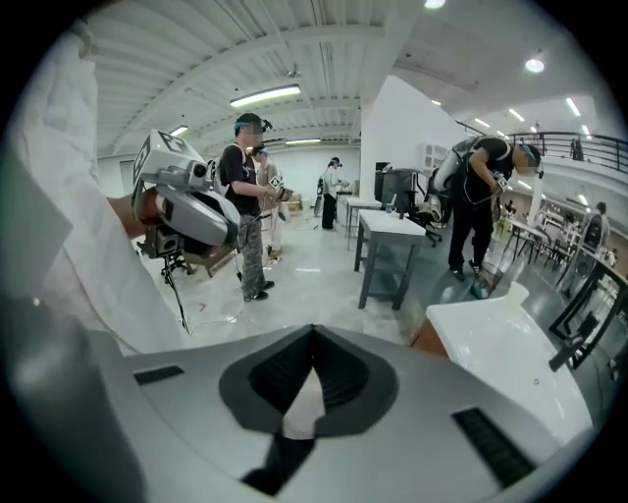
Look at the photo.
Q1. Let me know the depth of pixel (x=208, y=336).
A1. 1.01 metres

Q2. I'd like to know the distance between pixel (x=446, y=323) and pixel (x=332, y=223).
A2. 3.40 metres

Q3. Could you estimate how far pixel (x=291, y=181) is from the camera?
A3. 5.38 metres

